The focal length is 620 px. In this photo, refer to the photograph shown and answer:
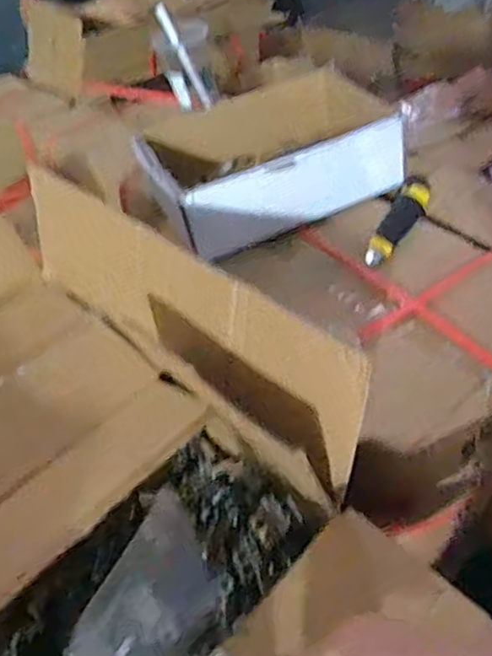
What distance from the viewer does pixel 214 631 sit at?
1.827ft

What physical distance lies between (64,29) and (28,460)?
105.6cm

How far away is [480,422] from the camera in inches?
23.14

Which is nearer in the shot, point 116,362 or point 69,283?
point 116,362

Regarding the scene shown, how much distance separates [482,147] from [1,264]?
738mm

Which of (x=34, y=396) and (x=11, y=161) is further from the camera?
(x=11, y=161)

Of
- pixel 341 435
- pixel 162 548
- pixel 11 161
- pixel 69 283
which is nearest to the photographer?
pixel 341 435

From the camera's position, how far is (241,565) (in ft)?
1.970

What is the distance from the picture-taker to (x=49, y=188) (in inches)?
27.18

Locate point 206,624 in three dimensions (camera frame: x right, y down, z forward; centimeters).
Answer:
(-3.1, 25.4, 56.0)

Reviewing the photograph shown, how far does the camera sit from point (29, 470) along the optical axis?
24.26 inches

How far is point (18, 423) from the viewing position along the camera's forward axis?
0.622m

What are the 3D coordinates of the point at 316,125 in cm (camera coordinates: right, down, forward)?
(11.0, -31.3, 92.8)

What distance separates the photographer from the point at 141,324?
660mm

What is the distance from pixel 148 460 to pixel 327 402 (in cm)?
23.4

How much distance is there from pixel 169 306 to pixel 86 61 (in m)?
0.887

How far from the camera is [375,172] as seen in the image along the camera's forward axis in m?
0.778

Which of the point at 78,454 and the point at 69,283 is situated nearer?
the point at 78,454

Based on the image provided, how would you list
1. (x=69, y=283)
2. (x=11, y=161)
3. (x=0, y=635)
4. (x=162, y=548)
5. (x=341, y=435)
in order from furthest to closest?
(x=11, y=161) > (x=69, y=283) > (x=162, y=548) > (x=0, y=635) > (x=341, y=435)

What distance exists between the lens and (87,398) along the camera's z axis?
65.0cm

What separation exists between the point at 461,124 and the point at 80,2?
1100 millimetres

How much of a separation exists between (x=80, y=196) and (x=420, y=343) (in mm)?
386

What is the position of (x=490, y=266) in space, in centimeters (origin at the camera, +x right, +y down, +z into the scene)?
(29.7, -7.5, 72.2)
